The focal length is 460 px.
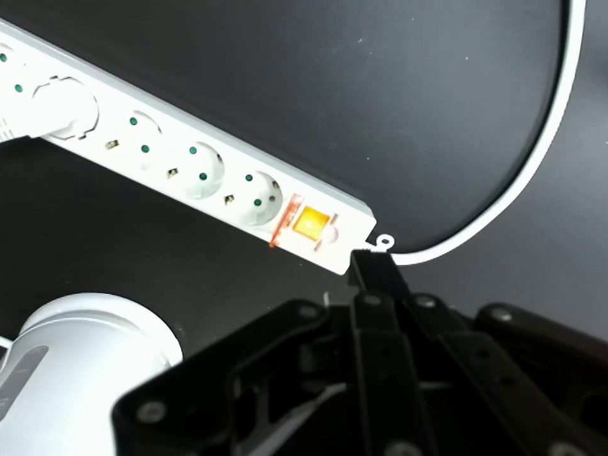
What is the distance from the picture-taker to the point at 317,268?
0.377 meters

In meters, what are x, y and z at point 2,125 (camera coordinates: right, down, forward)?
(-0.173, -0.059, 0.262)

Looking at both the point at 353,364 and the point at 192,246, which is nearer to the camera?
the point at 353,364

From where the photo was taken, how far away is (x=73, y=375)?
0.942 ft

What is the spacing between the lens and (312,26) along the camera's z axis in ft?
1.020

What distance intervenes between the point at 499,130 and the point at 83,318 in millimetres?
338

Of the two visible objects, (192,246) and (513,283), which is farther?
(513,283)

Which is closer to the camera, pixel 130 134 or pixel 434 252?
pixel 130 134

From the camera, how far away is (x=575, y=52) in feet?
1.079

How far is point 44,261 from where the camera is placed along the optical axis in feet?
1.168

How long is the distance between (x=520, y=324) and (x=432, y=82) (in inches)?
9.87

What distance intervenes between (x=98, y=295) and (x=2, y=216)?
0.091 meters

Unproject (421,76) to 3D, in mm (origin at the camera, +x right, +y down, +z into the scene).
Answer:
(82, -106, 329)

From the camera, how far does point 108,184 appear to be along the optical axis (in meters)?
0.338

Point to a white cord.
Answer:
(540,158)

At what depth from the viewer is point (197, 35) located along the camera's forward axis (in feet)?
1.005

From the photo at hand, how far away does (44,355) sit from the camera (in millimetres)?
298

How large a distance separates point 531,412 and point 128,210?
320mm
